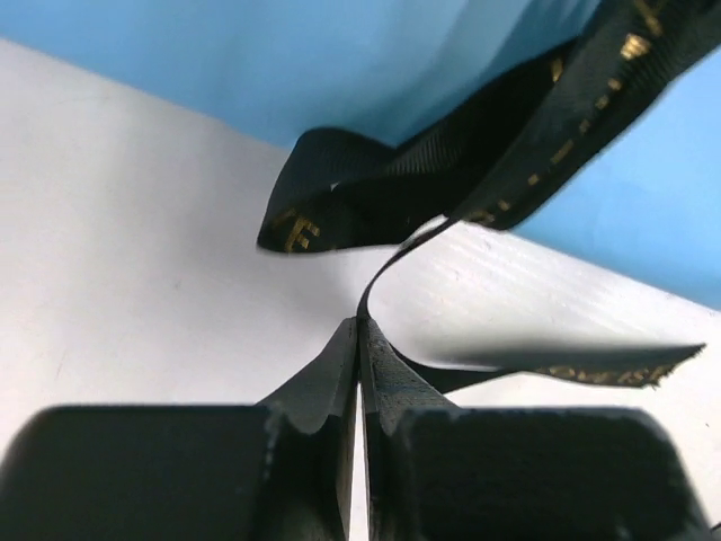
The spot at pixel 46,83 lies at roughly 140 mm from the camera.
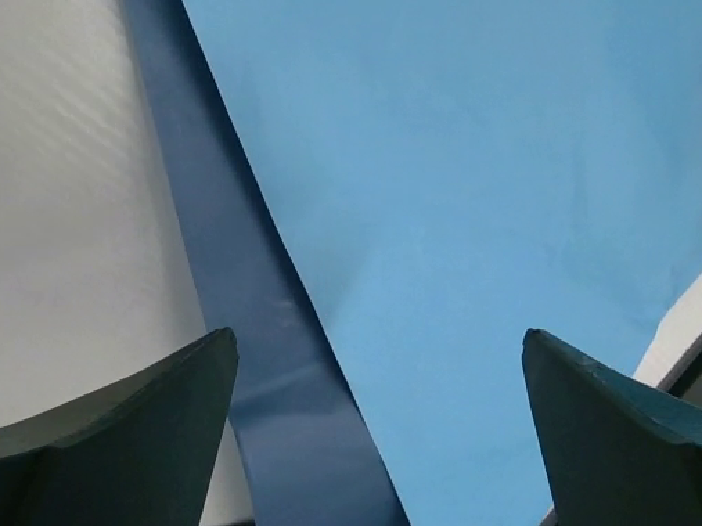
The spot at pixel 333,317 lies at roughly 218 mm from the camera.
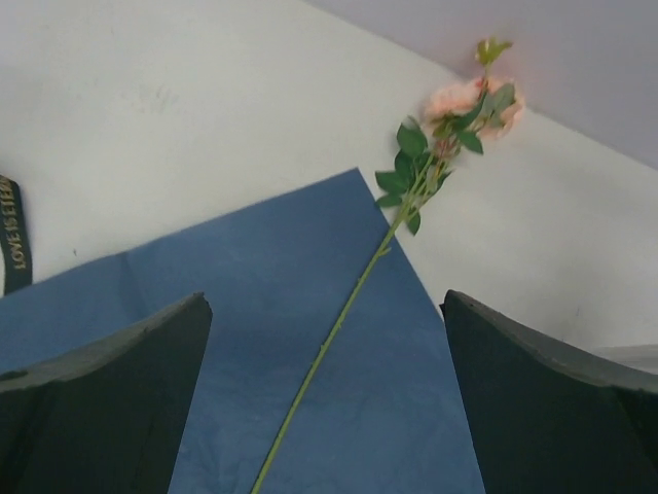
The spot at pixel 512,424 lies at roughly 94 mm from the camera.
